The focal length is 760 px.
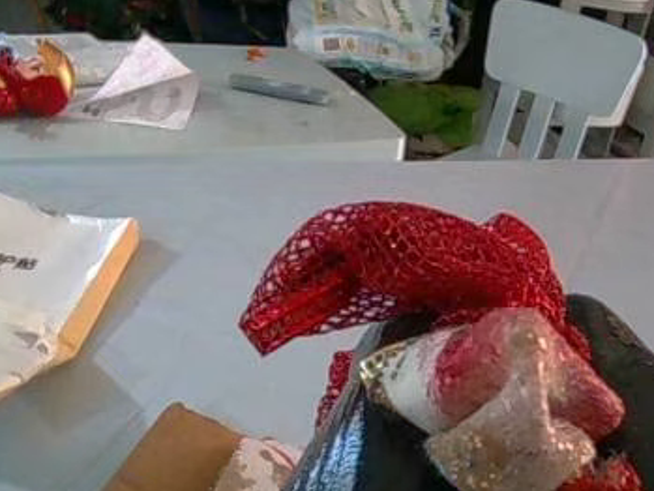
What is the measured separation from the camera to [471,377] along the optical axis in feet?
0.200

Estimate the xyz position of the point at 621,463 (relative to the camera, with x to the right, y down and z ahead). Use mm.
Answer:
(24, 18, 59)

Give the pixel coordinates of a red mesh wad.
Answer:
(392,265)

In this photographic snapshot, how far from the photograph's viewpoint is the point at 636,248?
0.439 m

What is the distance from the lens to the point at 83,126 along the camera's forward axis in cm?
113.4

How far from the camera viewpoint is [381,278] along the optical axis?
7.3 centimetres

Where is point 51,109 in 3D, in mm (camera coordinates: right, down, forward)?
(-380, -188, 1127)

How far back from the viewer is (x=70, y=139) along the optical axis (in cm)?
109.3

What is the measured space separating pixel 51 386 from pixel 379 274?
0.217m

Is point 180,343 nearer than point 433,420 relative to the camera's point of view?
No

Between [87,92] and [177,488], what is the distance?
107.7 cm

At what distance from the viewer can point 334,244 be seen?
7.4 centimetres

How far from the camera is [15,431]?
0.803ft

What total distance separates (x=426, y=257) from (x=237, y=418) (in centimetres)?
20.3

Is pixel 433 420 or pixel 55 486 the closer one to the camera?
pixel 433 420

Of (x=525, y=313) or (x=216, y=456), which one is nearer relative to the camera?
(x=525, y=313)

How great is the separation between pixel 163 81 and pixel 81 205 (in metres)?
0.937

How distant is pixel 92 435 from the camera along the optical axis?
0.247 meters
